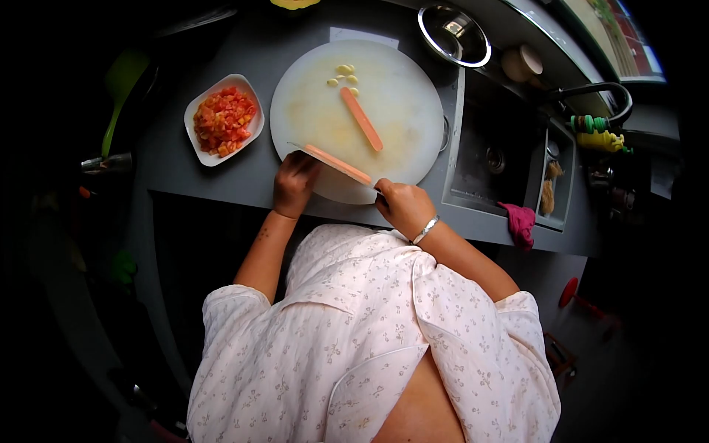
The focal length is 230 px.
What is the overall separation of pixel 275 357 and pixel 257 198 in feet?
1.277

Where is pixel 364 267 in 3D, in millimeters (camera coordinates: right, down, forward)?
(23, 56, 253)

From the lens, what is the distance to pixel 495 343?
0.169 m

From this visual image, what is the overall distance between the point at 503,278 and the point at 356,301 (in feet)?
0.839

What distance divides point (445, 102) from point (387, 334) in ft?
1.722

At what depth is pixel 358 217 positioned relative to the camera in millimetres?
600

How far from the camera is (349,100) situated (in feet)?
1.377

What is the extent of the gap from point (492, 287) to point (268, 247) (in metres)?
0.380

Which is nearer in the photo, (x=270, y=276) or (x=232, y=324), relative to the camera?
(x=232, y=324)

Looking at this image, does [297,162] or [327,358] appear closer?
[327,358]

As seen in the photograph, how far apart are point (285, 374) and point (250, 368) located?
0.040m

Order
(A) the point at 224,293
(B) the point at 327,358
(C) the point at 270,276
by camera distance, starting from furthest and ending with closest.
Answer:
(C) the point at 270,276
(A) the point at 224,293
(B) the point at 327,358

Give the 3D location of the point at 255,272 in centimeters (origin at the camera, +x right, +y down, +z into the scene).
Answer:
(-15.2, 9.3, 36.4)

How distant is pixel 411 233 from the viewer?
34.3 cm

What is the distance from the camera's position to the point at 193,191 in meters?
0.467

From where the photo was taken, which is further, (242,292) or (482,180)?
(482,180)

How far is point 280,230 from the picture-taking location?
407 millimetres

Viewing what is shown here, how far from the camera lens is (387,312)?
0.194 meters

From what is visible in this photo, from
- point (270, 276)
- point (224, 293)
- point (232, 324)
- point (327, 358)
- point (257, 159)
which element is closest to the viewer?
point (327, 358)

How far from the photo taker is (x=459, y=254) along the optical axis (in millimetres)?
314

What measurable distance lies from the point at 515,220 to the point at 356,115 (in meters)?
0.533

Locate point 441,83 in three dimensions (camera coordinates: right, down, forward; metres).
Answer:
(0.237, -0.329, 0.451)

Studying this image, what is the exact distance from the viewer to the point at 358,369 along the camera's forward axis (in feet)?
0.454
